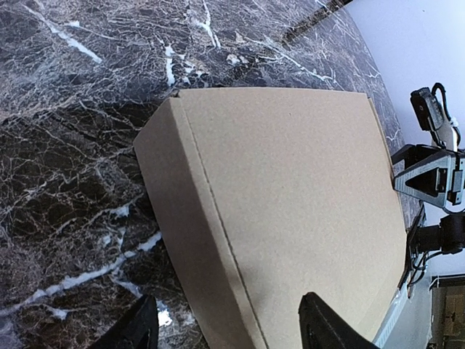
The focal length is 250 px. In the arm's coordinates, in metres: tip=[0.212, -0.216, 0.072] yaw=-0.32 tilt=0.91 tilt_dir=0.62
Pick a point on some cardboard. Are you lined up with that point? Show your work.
Cardboard: pixel (277, 206)
Going straight down, the gripper lands at: (170, 286)
Gap right in the image: about 0.029 m
Gap up in the image: about 0.045 m
Image right, in the arm's axes = (cos(yaw), sin(yaw)) = (cos(-0.32), sin(-0.32)) = (0.949, -0.315)
Image up, in the arm's axes = (-sin(yaw), cos(yaw)) = (0.315, 0.949)
Move = gap right * image right + gap up * image up = 0.029 * (0.949, -0.315) + 0.045 * (0.315, 0.949) = (0.042, 0.034) m
Goal = tip + move = (0.212, -0.216) + (0.042, 0.034) = (0.254, -0.182) m
Length of the move = sqrt(0.042^2 + 0.034^2) = 0.054 m
Lined up (within 0.02 m)? 0.054 >= 0.02, so no
